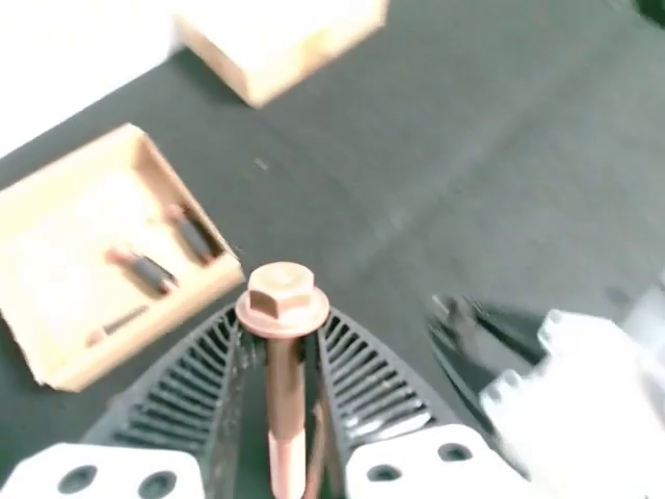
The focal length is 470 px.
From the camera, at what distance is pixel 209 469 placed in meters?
0.08

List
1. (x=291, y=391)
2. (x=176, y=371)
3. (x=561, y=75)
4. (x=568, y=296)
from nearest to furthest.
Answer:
(x=176, y=371) < (x=291, y=391) < (x=568, y=296) < (x=561, y=75)

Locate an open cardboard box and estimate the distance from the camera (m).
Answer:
(156, 324), 0.407 m

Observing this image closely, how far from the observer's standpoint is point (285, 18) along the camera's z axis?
0.60 m

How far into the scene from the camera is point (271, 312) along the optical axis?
11.3 centimetres

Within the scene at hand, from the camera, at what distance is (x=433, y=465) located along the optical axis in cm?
7.5

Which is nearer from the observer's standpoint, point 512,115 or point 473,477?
point 473,477

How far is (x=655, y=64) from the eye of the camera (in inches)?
22.73

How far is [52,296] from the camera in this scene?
0.44 metres

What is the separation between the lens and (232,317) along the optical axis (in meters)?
0.12

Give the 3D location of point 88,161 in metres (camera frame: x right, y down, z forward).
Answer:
(-0.234, -0.081, 0.477)

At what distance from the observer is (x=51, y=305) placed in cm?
43.5

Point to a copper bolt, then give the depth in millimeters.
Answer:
[284,304], 111 millimeters

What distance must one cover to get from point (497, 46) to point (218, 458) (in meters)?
0.63

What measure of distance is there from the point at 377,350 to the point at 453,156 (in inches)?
17.55

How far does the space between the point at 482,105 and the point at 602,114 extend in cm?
13.4

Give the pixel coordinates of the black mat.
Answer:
(468, 157)

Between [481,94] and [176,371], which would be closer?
[176,371]

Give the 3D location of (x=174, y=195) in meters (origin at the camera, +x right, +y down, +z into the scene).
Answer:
(-0.152, -0.048, 0.490)

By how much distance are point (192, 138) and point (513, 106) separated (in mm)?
367
